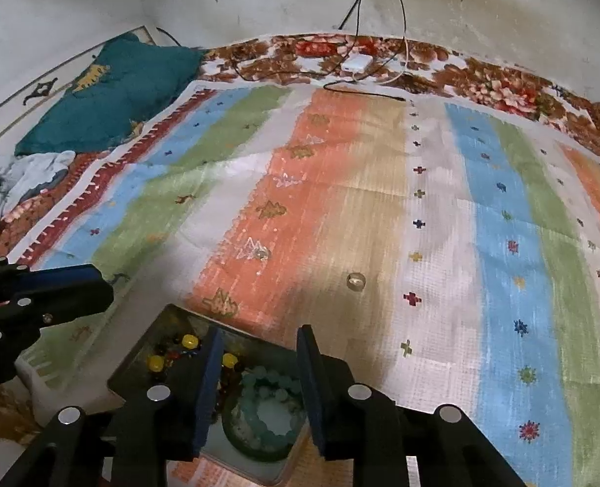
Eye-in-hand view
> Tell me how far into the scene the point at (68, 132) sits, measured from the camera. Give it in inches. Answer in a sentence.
The range from the camera to the point at (68, 132) is 22.9 inches.
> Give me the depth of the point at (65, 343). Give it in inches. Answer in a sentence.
The camera sees the point at (65, 343) at a depth of 9.8 inches.
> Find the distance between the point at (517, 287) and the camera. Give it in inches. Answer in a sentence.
The camera sees the point at (517, 287) at a depth of 11.3 inches.
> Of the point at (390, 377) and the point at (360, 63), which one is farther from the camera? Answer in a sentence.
When the point at (360, 63) and the point at (390, 377) are compared by camera distance, the farther is the point at (360, 63).
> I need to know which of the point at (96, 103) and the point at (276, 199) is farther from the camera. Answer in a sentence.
Between the point at (96, 103) and the point at (276, 199), the object deeper in the scene is the point at (96, 103).
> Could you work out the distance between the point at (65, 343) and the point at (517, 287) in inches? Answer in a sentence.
distance from the point at (65, 343) to the point at (517, 287) is roughly 20.8 inches
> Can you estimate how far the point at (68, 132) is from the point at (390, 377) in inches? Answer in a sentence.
The point at (390, 377) and the point at (68, 132) are 34.2 inches apart.
